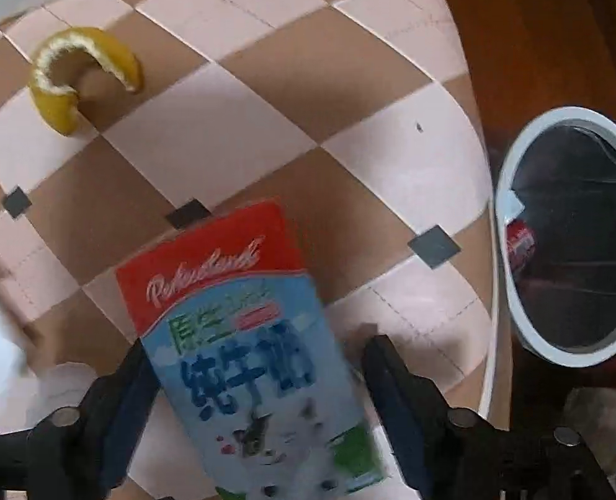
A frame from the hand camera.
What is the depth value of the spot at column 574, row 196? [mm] approximately 399 mm
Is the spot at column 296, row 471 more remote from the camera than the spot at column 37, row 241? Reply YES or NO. NO
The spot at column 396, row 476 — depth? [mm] approximately 122 mm
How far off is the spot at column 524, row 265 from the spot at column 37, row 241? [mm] approximately 586 mm
